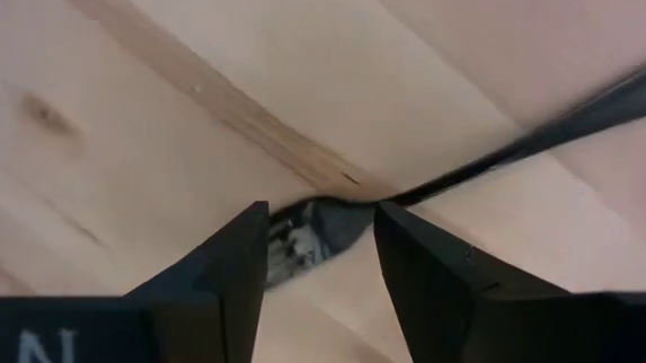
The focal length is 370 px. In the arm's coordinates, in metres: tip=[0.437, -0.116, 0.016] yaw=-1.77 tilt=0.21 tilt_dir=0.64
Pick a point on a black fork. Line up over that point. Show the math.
Black fork: pixel (325, 224)
Going straight down, the gripper lands at: (334, 206)
Gap right in the image ≈ -0.003 m
Gap up in the image ≈ -0.007 m
Image right, in the arm's axes = (cos(yaw), sin(yaw)) = (cos(-1.77), sin(-1.77)) = (-0.198, -0.980)
Image up, in the arm's axes = (-sin(yaw), cos(yaw)) = (0.980, -0.198)
Move = gap right · image right + gap up · image up = -0.003 · (-0.198, -0.980) + (-0.007) · (0.980, -0.198) = (-0.006, 0.004) m
Target = tip + move = (0.437, -0.116) + (-0.006, 0.004) = (0.431, -0.112) m
Length of the move = √((-0.006)² + 0.004²) = 0.007 m
Lined up before moving (within 0.02 m)? 0.007 < 0.02, so yes
